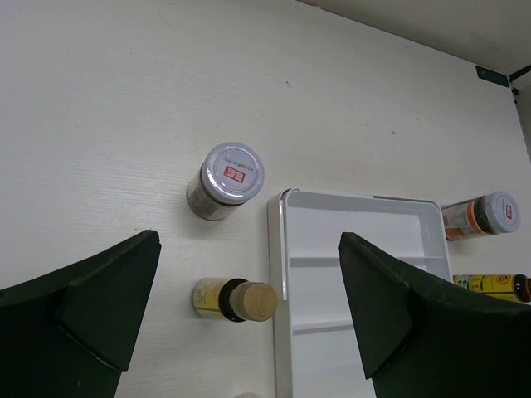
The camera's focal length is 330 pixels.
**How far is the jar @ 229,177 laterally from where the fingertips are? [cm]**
left by 2.4cm

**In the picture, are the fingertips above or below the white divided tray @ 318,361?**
above

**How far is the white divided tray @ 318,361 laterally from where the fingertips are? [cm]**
right by 7.7cm

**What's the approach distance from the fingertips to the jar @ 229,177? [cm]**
about 13.5cm

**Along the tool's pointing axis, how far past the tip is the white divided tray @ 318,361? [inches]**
about 0.8in

